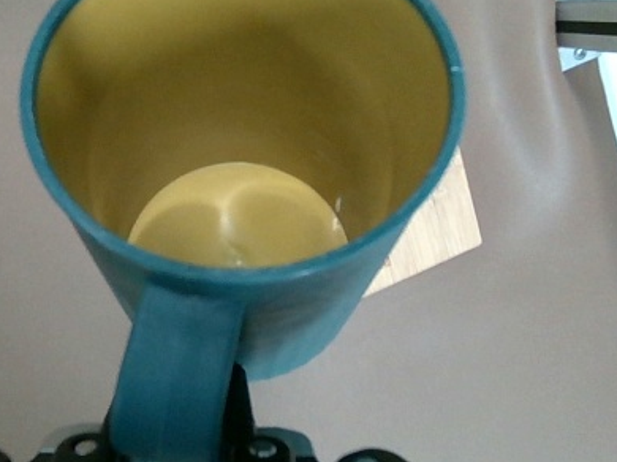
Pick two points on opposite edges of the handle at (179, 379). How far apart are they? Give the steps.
Real size ≈ 1.9 cm
Opposite edges: (120, 368), (226, 388)
Size in the image = sqrt((226 - 120)^2 + (388 - 368)^2) = 108 px
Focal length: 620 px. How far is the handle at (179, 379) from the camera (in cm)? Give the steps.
Distance = focal length * real size / size in the image = 620 * 1.9 / 108 = 10.9 cm
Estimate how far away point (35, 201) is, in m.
0.464
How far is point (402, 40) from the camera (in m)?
0.134
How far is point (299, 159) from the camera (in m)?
0.195
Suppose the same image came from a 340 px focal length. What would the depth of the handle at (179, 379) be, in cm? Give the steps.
Distance = focal length * real size / size in the image = 340 * 1.9 / 108 = 6.0 cm
